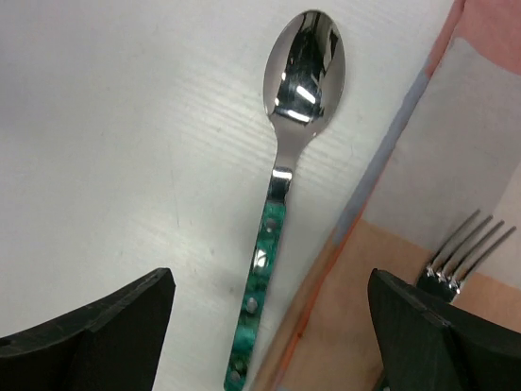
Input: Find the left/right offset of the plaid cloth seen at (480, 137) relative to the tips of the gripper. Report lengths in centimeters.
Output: 11 centimeters right
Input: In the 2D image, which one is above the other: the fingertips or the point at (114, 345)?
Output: the fingertips
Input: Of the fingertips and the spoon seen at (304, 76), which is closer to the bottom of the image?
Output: the fingertips
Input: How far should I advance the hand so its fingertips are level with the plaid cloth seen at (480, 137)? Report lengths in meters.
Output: about 0.08 meters
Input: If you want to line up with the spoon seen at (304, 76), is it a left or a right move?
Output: right
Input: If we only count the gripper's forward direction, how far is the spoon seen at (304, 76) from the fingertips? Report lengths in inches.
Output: about 4 inches
